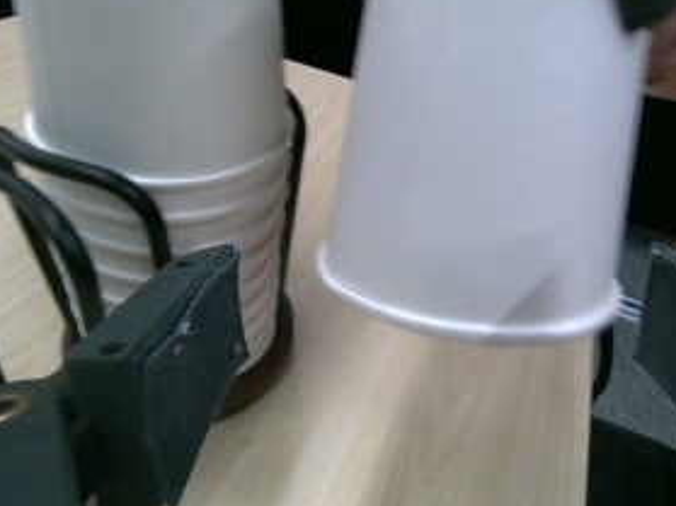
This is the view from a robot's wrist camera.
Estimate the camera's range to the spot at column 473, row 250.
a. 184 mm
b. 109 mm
b
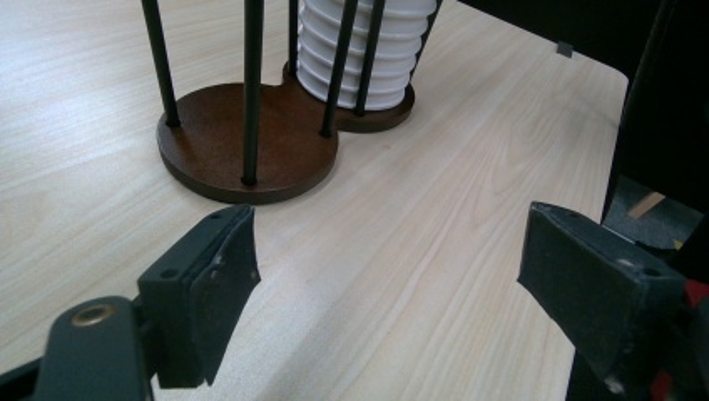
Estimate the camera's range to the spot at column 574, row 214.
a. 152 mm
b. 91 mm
b
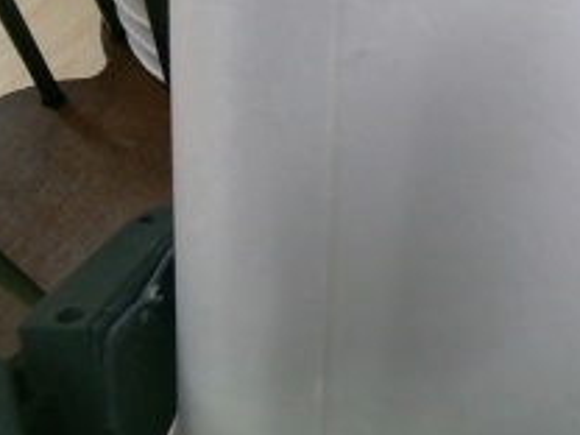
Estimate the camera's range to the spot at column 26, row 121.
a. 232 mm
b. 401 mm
a
